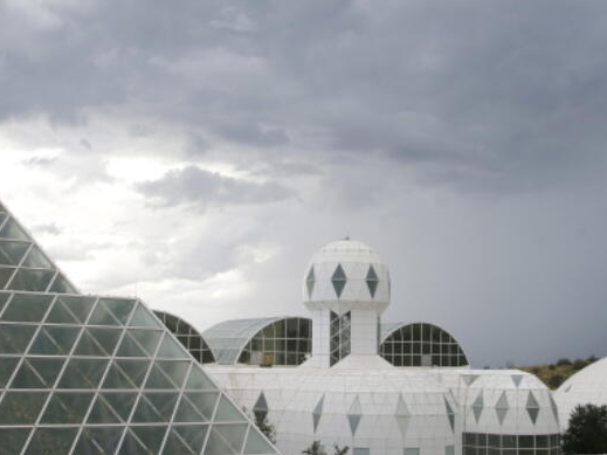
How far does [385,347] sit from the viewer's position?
210 feet

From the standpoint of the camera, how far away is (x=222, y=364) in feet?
199

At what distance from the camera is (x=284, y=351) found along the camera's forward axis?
6538cm

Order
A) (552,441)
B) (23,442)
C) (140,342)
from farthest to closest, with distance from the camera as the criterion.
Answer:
(552,441) → (140,342) → (23,442)

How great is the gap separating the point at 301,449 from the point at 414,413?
18.8ft

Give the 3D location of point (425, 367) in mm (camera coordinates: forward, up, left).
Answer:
(61599, -9323, -8130)

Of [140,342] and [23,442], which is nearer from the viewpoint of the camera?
[23,442]

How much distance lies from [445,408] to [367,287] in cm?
1042

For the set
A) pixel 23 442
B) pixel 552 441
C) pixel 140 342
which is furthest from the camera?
pixel 552 441

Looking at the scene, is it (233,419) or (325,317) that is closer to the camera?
(233,419)

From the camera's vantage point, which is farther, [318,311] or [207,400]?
[318,311]

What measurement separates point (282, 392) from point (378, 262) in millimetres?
10345

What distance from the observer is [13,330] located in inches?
1029

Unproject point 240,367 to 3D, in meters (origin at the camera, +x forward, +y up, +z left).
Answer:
(53.80, -8.06, 3.58)

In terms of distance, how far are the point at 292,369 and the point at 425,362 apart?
16712 mm

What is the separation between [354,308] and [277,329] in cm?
1384

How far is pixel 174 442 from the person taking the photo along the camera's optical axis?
81.1 ft

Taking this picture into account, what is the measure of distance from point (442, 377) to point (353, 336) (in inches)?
266

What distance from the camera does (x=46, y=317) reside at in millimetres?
27041

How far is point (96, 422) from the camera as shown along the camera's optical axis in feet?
79.5

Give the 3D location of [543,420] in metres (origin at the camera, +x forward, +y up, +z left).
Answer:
(53.43, -11.17, -13.91)

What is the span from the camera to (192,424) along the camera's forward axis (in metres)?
25.5

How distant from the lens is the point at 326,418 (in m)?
43.6
